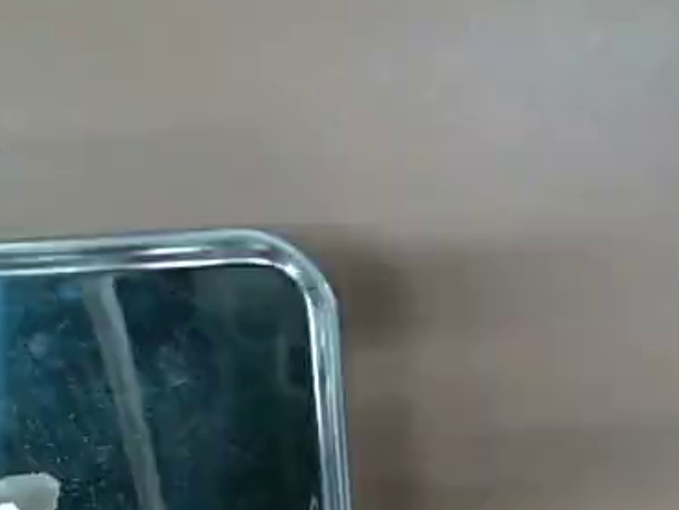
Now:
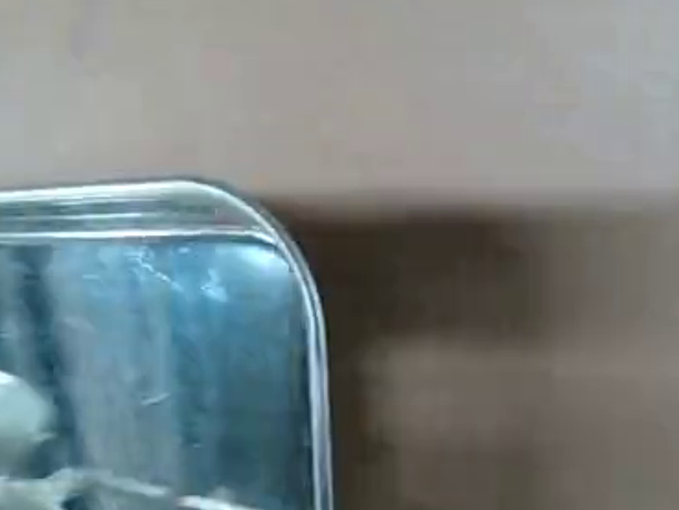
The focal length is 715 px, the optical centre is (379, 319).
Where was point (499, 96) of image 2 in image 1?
[262, 133]
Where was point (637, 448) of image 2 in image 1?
[387, 364]
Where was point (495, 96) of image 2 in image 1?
[259, 133]
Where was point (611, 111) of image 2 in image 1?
[337, 138]
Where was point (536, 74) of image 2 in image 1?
[285, 116]
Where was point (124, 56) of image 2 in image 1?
out of view
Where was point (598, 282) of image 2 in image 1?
[345, 253]
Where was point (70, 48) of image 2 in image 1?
out of view
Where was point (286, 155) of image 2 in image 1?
[113, 186]
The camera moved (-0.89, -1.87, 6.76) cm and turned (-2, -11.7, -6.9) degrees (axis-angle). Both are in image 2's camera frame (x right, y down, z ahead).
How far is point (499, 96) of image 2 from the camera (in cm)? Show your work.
Same point in image 1: (262, 133)
Lens distortion: small
Corrected for the turn = (262, 133) rotated by (2, 11.7, 6.9) degrees = (433, 104)
Shift in x = 433 - 499 = -66 px
Pixels from centre = 433 - 379 = 54 px
Depth = (focal length * move right - pixels from centre * move ahead) / shift = (715 * (-0.89) - 54 * 6.76) / (-66) = (-636.35 - 365.04) / (-66) = -1001.39 / (-66) = 15.2 cm
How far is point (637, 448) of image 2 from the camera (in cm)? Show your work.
Same point in image 1: (387, 364)
Lens distortion: small
Corrected for the turn = (387, 364) rotated by (2, 11.7, 6.9) degrees = (531, 349)
Shift in x = 531 - 637 = -106 px
Pixels from centre = 531 - 379 = 152 px
Depth = (focal length * move right - pixels from centre * move ahead) / shift = (715 * (-0.89) - 152 * 6.76) / (-106) = (-636.35 - 1027.52) / (-106) = -1663.87 / (-106) = 15.7 cm
